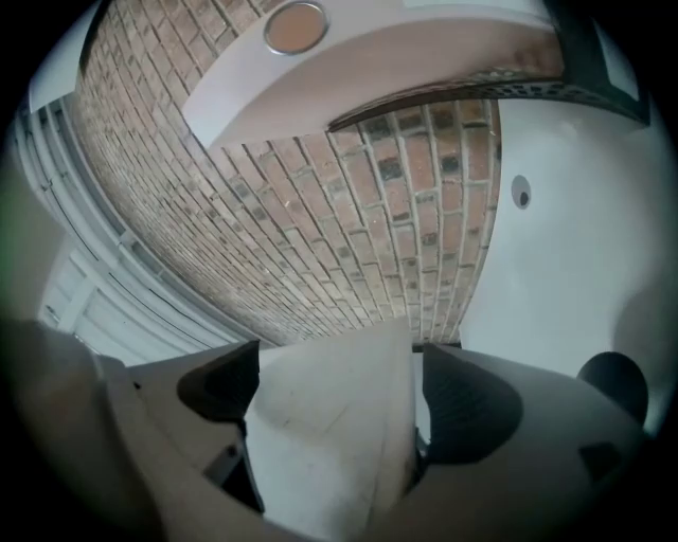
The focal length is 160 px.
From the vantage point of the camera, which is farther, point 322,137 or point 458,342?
point 458,342

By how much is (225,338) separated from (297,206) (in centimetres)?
144.8

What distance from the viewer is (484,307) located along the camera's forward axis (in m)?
0.39

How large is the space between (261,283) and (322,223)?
1.514ft

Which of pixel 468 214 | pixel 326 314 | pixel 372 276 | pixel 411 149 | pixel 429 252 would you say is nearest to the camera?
pixel 411 149

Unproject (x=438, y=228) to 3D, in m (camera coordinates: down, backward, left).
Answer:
(-0.100, -0.338, -0.239)

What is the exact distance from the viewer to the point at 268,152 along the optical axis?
278mm

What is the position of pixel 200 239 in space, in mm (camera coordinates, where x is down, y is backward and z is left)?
(-126, -539, 565)

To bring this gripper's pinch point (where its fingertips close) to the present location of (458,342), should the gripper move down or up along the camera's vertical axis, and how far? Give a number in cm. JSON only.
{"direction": "down", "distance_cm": 40.5}

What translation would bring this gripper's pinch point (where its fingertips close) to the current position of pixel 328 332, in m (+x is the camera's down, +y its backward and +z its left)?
(0.363, -0.912, 0.050)

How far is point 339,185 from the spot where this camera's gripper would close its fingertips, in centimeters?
31.1

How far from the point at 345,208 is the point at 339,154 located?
11.8 cm

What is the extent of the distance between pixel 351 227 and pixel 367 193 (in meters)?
0.10

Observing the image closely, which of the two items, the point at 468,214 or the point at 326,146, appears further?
the point at 468,214

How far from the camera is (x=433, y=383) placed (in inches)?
2.64

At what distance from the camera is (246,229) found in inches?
17.90

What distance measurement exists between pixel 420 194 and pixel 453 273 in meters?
0.29

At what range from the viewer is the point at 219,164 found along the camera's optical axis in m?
0.30

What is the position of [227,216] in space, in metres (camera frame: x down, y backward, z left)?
(-0.167, -0.428, 0.342)

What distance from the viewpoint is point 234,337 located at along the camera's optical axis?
1296mm

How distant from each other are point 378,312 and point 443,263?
1.210 feet

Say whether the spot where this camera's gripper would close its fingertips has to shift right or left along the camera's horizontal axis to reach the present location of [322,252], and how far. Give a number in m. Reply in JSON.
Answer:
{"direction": "left", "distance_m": 0.037}

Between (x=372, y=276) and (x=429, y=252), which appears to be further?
(x=372, y=276)

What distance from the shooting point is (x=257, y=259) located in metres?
0.56

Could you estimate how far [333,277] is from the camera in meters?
0.56

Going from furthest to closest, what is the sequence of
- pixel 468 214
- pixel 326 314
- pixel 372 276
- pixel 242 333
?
pixel 242 333 > pixel 326 314 > pixel 372 276 > pixel 468 214

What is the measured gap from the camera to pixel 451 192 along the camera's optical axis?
0.27m
